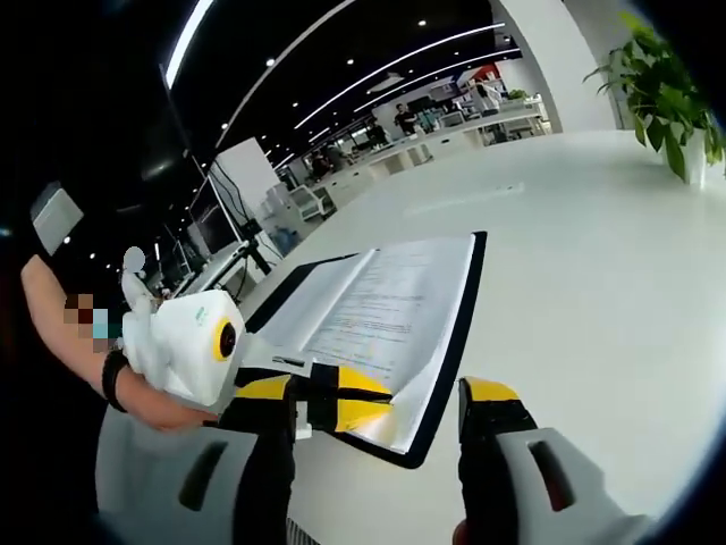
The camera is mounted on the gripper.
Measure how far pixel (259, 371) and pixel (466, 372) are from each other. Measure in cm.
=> 16.4
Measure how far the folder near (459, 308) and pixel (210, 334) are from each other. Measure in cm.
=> 22.1
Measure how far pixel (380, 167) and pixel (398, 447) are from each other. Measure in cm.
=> 300.2
